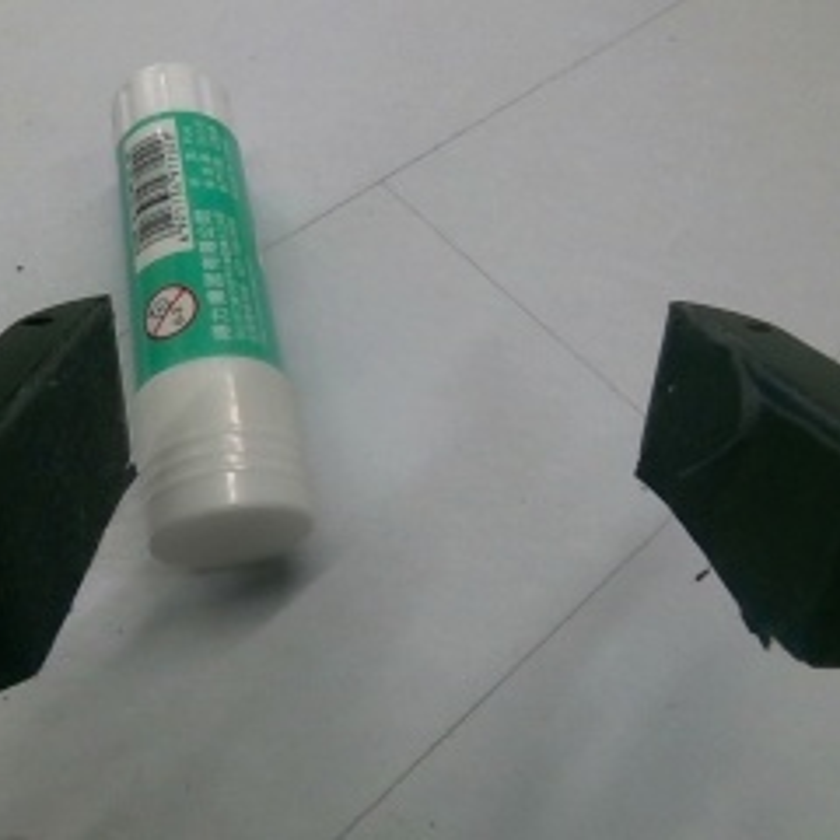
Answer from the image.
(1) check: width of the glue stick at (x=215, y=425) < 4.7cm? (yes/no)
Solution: yes
